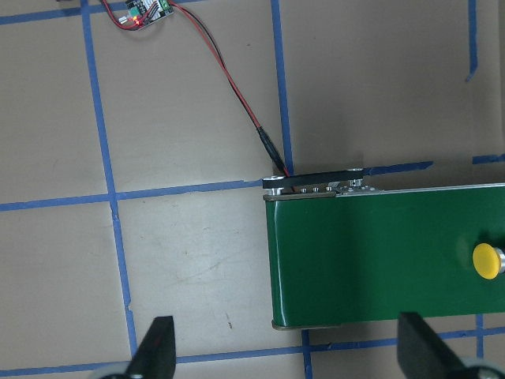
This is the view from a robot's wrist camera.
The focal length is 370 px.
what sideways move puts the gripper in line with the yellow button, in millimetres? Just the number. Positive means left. -246
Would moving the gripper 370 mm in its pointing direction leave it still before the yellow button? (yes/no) No
